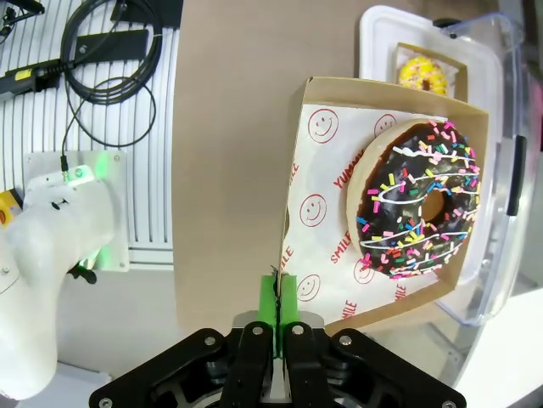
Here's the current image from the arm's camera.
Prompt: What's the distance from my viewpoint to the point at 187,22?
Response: approx. 0.36 m

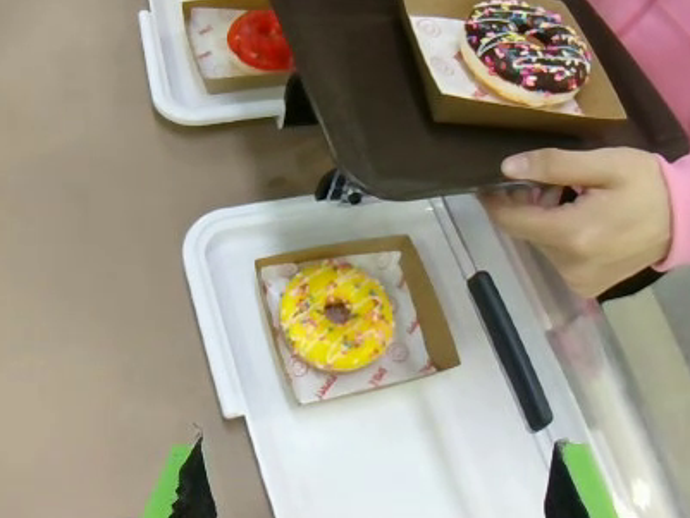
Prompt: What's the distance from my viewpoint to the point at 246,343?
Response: approx. 0.49 m

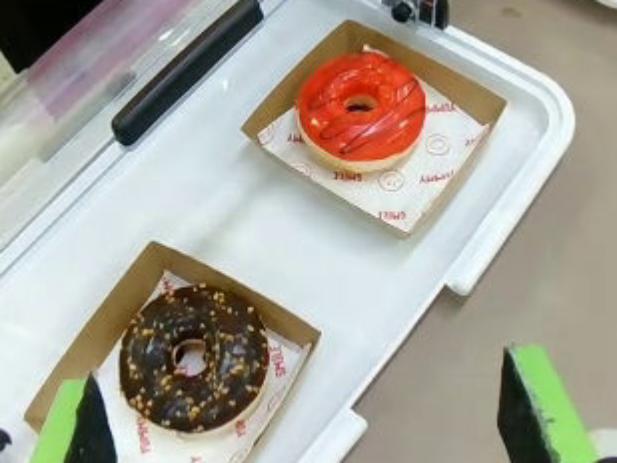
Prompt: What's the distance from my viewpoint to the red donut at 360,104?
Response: approx. 0.51 m

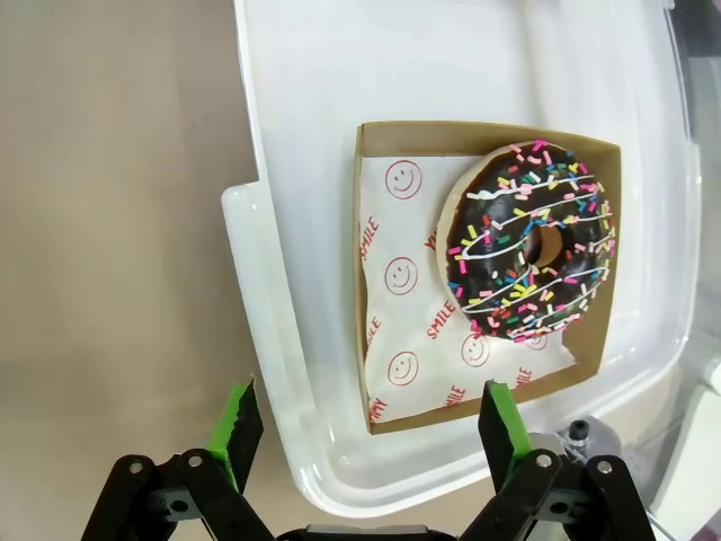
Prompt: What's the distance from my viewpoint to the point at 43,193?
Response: approx. 0.14 m

